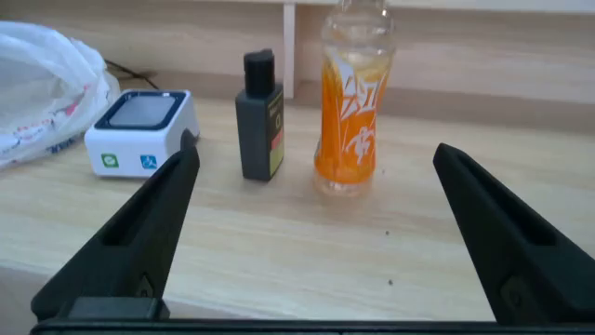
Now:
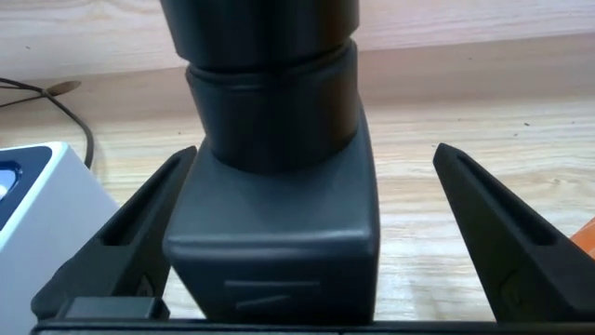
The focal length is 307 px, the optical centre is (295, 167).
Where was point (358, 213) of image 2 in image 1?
[269, 102]
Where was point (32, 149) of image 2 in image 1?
[177, 93]
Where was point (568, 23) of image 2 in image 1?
[427, 85]
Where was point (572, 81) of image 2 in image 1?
[410, 111]
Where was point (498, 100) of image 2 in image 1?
hidden
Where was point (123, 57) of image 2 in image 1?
[186, 62]
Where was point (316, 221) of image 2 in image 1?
[262, 102]
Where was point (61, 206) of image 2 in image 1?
[186, 112]
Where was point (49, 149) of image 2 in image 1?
[183, 94]
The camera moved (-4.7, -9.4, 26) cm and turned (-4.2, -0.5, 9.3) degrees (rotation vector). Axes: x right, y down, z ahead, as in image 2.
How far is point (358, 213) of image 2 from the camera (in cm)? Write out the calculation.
In image 1: (269, 102)
Lens distortion: small
Corrected for the turn = (269, 102) rotated by (4.2, 0.5, -9.3) degrees = (259, 83)
Parallax in y = 83 - 213 = -130 px
Pixels from centre = 83 - 167 = -84 px
Depth = (focal length * move down - pixels from centre * move ahead) / parallax = (307 * (-9.4) - (-84) * 26) / (-130) = (-2885.8 - (-2184)) / (-130) = -701.8 / (-130) = 5.4 cm
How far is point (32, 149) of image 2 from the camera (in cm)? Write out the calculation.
In image 1: (177, 93)
Lens distortion: small
Corrected for the turn = (177, 93) rotated by (4.2, 0.5, -9.3) degrees = (166, 89)
Parallax in x = 166 - 32 = 134 px
Pixels from centre = 166 - 295 = -129 px
Depth = (focal length * move right - pixels from centre * move ahead) / parallax = (307 * (-4.7) - (-129) * 26) / 134 = (-1442.9 - (-3354)) / 134 = 1911.1 / 134 = 14.3 cm
